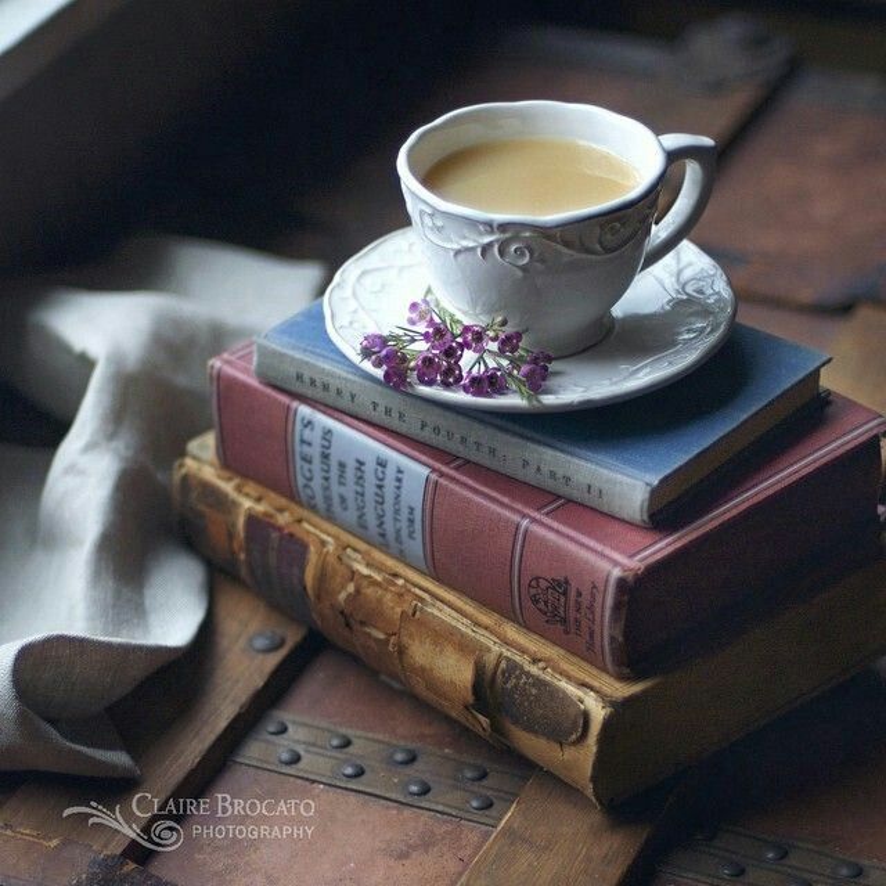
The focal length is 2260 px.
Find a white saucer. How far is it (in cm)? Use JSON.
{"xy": [579, 381], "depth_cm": 83.1}
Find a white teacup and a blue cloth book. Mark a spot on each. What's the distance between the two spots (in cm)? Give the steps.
White teacup: at (561, 245), depth ≈ 80.5 cm
Blue cloth book: at (575, 443), depth ≈ 82.1 cm
Offset across the image ≈ 7.1 cm
Depth offset = 82.1 - 80.5 = 1.6 cm
Straight-line distance = sqrt(offset across the image^2 + depth offset^2) = sqrt(7.1^2 + 1.6^2) = 7.3 cm
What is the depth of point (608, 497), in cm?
81.2
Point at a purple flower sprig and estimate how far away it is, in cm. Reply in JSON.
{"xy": [456, 353], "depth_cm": 82.5}
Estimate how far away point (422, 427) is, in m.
0.851
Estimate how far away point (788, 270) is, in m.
1.098
